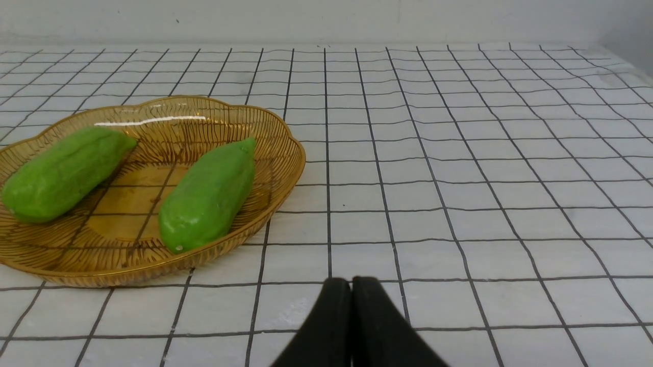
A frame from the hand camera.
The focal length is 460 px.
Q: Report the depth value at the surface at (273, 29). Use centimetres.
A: about 72.4 cm
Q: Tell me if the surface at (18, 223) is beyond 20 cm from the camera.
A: yes
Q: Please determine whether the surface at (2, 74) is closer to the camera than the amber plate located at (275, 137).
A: no
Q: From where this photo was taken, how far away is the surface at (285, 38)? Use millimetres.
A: about 733 mm
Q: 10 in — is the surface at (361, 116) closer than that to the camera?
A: no
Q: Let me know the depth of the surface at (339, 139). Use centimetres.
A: about 47.8 cm
